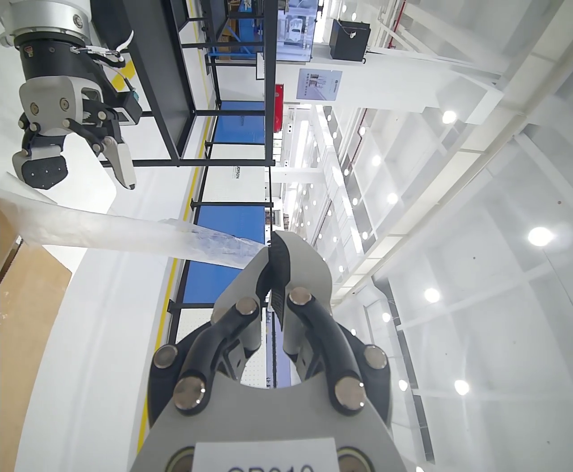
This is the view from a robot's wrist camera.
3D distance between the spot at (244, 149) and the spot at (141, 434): 307cm
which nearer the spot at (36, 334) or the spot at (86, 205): The spot at (36, 334)
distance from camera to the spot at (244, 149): 279cm
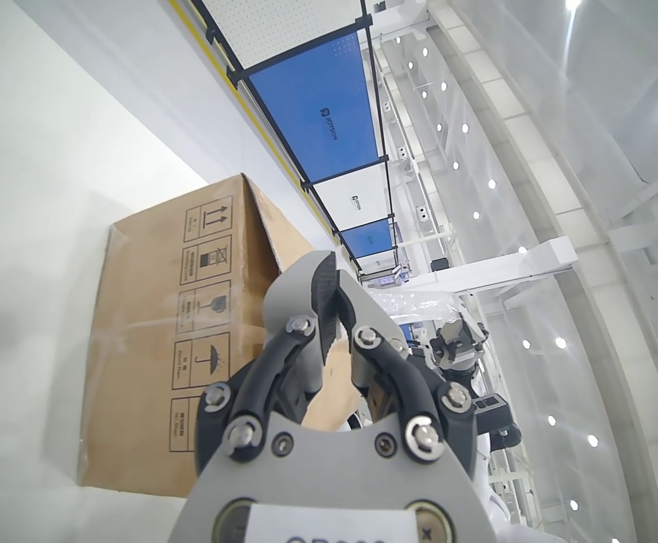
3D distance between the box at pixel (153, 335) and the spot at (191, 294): 4cm
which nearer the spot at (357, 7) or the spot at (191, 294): The spot at (191, 294)
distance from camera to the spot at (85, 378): 19cm
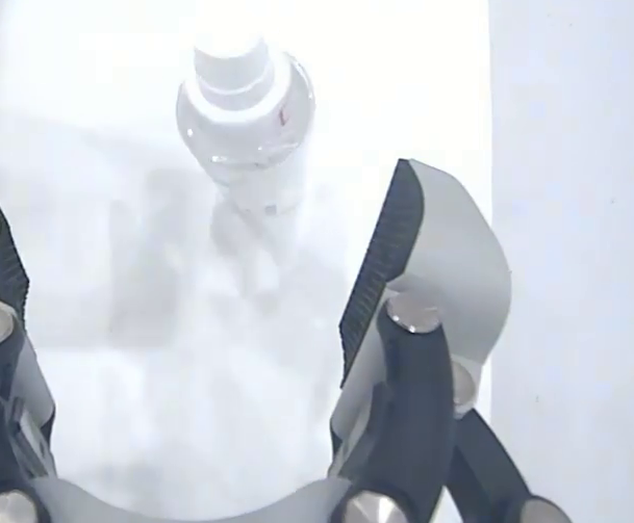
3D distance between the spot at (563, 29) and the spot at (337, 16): 79cm
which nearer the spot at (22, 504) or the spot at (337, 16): The spot at (22, 504)
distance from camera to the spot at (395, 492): 7cm
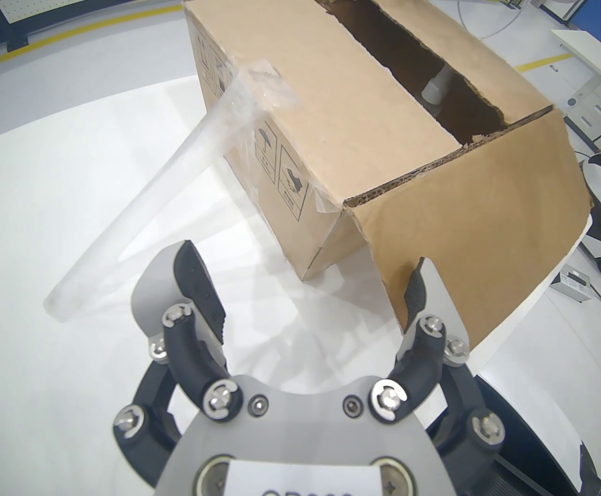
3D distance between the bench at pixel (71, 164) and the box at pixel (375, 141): 38cm
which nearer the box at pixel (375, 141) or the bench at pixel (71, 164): The box
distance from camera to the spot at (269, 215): 24cm
